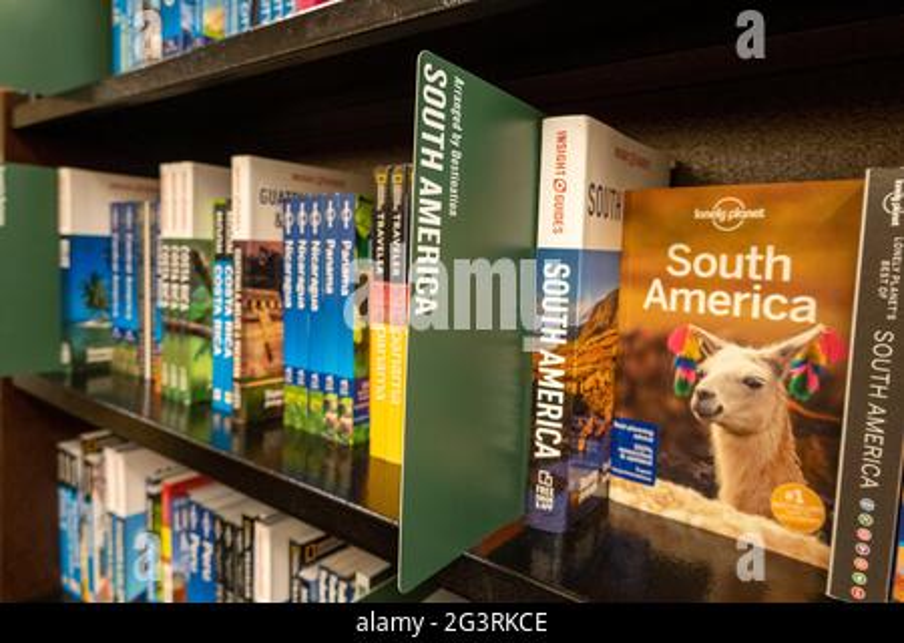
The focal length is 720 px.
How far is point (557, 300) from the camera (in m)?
0.377
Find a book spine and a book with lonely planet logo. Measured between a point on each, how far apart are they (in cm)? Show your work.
Book spine: at (555, 322), depth ≈ 37.9 cm
Book with lonely planet logo: at (736, 358), depth ≈ 39.0 cm
Difference in the image plane ≈ 10.1 cm
Depth difference = 39.0 − 37.9 = 1.1 cm
Total distance = √(difference in the image plane² + depth difference²) = √(10.1² + 1.1²) = 10.2 cm
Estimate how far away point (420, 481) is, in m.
0.332
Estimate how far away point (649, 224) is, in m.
0.413
